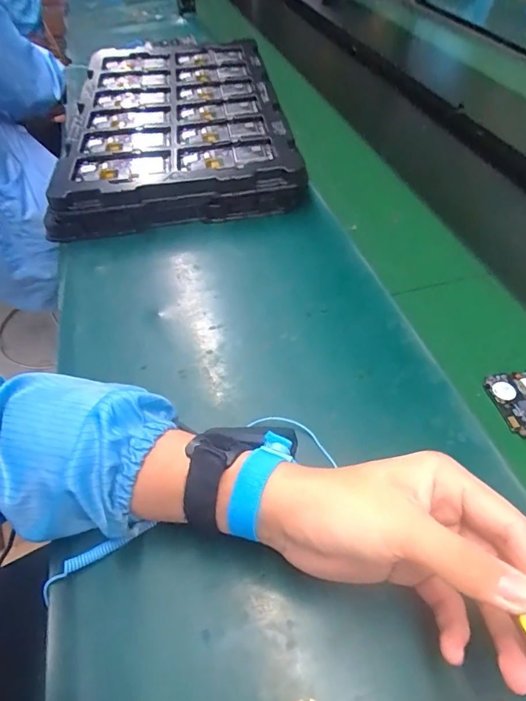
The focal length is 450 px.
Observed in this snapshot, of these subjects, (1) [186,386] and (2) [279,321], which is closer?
(1) [186,386]

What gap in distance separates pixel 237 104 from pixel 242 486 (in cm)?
69.6

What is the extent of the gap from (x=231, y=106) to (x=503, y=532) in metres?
0.756

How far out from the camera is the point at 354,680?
0.905 ft

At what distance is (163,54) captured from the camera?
923mm

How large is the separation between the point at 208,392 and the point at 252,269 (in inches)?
7.05

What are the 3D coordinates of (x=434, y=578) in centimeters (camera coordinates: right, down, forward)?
(10.3, 13.7, 26.9)

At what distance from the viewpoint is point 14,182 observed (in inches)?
37.72

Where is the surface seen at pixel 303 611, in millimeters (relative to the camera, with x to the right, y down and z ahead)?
(27, 176, 302)

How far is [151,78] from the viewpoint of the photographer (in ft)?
2.809

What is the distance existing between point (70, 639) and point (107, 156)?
22.86 inches

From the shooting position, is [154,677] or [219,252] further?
[219,252]

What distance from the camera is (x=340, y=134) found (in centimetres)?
76.0

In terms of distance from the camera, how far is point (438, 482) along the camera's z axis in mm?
250

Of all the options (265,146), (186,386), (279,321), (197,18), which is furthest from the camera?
(197,18)

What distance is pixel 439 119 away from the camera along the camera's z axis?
0.861m

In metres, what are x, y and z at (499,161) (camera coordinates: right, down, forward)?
(0.414, -0.331, 0.801)

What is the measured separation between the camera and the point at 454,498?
24.7cm

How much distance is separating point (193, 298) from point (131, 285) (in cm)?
8.6

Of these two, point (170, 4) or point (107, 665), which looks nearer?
point (107, 665)

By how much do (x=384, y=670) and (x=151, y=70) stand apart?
3.295 ft

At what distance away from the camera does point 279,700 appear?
0.271 m

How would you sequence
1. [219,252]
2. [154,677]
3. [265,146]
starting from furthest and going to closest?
[265,146] > [219,252] > [154,677]
